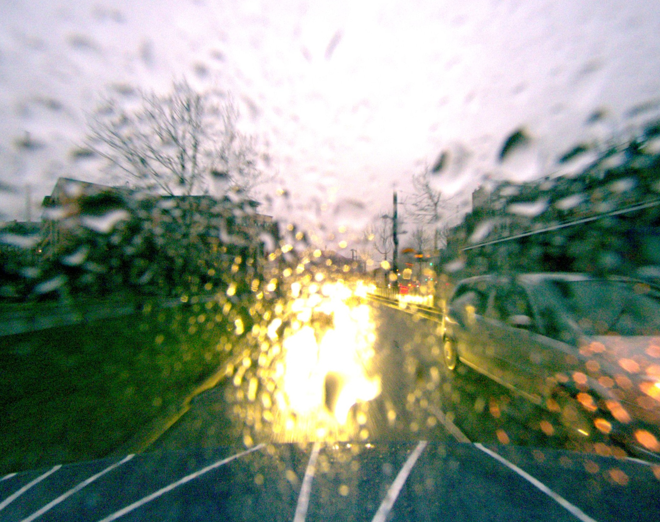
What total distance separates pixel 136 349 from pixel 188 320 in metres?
5.20

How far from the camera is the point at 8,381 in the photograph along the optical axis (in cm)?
442

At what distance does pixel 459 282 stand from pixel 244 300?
17051mm

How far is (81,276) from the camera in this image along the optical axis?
73.0ft

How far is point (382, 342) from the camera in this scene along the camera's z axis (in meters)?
8.52

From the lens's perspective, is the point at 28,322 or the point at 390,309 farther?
the point at 390,309

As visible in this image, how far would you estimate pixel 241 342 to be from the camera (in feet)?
26.9

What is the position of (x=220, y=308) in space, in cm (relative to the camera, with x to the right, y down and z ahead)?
(-620, 266, 1719)

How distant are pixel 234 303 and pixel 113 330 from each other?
440 inches

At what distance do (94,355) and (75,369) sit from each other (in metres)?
1.09

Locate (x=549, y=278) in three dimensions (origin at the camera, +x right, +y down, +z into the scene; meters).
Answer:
(5.21, 0.44, 7.61)

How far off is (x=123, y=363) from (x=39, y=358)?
181 cm

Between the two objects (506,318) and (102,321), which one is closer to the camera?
(506,318)

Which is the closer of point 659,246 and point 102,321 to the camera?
point 659,246

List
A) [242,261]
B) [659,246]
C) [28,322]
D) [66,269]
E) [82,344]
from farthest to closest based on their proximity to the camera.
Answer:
1. [242,261]
2. [66,269]
3. [28,322]
4. [82,344]
5. [659,246]

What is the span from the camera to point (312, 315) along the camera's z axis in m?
11.8

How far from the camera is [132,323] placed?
10365mm

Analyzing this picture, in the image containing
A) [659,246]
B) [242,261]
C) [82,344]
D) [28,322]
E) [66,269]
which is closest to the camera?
[659,246]

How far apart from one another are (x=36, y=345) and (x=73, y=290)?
19423mm

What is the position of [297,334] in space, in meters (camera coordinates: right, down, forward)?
(-1.25, 2.86, 11.80)

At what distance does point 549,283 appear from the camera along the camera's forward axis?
7590 mm

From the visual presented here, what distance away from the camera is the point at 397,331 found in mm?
10331

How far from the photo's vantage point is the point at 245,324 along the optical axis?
1128 cm
